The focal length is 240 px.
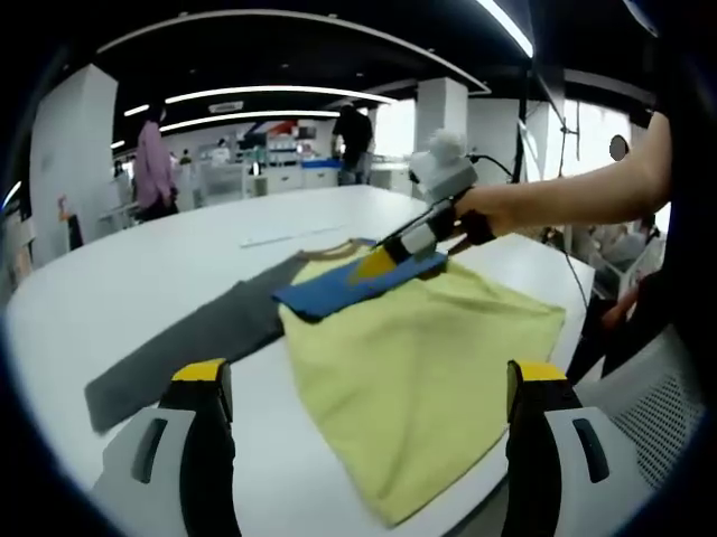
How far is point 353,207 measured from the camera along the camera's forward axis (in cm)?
79.5

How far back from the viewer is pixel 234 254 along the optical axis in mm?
438

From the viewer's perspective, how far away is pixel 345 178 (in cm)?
247.4

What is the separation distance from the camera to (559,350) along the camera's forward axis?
22.1cm

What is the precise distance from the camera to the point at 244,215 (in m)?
0.705

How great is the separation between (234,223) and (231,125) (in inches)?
239.84

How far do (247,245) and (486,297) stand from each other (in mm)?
485

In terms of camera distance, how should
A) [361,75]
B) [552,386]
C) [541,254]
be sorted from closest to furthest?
[552,386]
[541,254]
[361,75]

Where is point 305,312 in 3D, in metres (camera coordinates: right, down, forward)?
(-0.078, 0.061, 0.281)

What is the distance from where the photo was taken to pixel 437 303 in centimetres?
31.8

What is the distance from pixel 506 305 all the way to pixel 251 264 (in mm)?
439

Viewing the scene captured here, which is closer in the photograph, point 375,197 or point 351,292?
point 351,292

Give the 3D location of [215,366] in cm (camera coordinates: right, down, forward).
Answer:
(-6.9, 4.7, 8.4)

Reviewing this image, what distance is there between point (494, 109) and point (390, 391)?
555.7 centimetres

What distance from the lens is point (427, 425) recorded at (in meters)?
0.160

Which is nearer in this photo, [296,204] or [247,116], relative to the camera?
[296,204]

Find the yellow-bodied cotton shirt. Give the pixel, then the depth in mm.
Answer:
(431, 364), 223 mm

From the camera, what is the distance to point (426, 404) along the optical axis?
0.179 metres

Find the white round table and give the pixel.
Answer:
(146,263)
